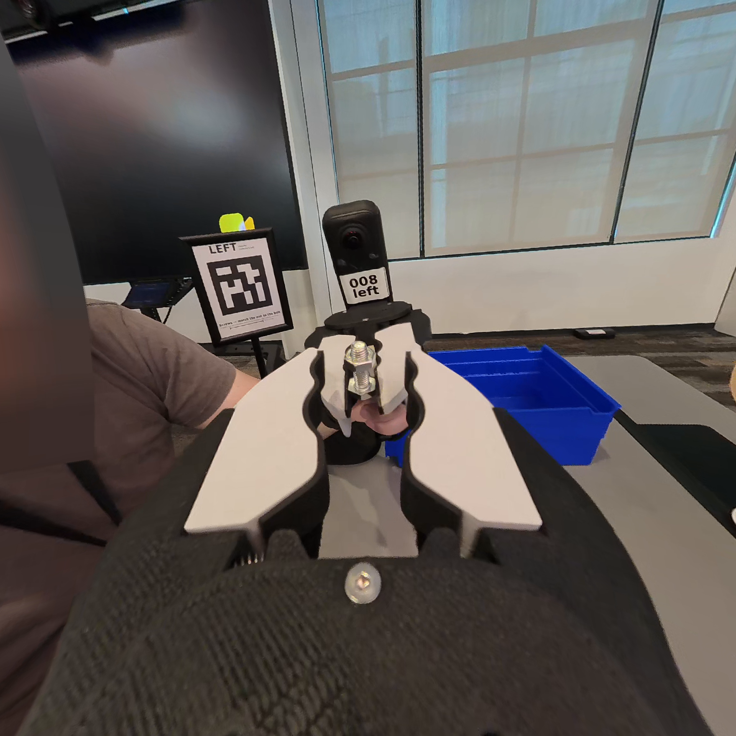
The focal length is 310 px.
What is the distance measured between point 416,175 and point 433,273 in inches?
32.00

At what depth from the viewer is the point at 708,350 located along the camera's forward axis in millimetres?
2326

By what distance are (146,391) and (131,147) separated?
1589 millimetres

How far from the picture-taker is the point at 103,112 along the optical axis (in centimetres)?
131.5

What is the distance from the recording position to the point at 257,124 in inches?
49.31

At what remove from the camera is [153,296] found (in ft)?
5.122

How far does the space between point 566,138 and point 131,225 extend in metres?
3.001

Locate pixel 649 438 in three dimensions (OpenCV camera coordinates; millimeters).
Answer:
(425, 106, 465)

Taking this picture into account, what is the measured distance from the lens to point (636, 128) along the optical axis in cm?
228.2

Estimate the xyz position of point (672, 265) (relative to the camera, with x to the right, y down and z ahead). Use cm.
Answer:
(249.4, -84.3, 252.9)

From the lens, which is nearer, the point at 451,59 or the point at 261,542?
the point at 261,542

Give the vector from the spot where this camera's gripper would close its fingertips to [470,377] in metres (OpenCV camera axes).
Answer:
(0.199, 0.025, 0.447)

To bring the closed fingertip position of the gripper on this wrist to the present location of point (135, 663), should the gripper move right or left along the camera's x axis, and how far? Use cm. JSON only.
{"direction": "left", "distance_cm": 3.0}

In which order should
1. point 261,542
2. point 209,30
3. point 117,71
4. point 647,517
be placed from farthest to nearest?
point 117,71
point 209,30
point 647,517
point 261,542

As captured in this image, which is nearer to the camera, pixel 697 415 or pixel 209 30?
pixel 697 415

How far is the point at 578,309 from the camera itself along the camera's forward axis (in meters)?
2.770

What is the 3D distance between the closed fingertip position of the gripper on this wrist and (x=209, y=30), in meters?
1.705

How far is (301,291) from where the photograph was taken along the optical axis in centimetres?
282.0

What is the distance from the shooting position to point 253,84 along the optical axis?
1199mm

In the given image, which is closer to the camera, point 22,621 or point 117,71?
point 22,621

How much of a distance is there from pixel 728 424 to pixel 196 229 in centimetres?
185.2

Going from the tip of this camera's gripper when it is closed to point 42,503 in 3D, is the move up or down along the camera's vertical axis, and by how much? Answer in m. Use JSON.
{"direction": "down", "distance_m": 0.136}

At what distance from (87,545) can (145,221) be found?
1.659 metres

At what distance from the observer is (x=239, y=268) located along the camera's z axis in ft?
2.946

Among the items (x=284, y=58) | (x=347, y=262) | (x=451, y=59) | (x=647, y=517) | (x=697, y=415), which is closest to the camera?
(x=347, y=262)

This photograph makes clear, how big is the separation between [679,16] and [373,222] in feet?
11.455

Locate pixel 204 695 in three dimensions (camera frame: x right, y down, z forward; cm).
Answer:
(-2.1, 4.2, 3.9)
